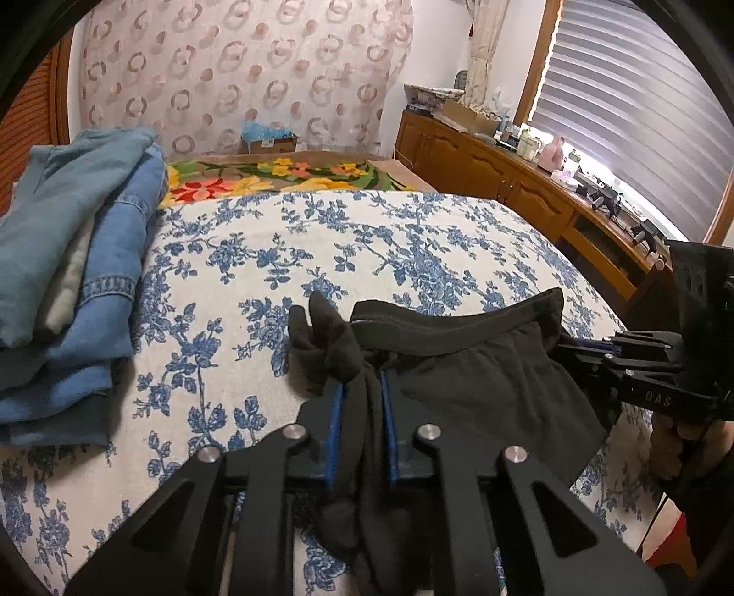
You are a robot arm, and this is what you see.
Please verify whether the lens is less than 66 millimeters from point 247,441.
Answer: nope
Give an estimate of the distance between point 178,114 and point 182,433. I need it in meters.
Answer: Looks like 2.007 meters.
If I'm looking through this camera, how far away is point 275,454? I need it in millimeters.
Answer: It's about 65 millimeters away.
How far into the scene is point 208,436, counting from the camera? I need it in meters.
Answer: The depth is 0.113 meters.
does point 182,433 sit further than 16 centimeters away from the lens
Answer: nope
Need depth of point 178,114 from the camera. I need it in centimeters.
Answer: Approximately 119.3 centimeters.
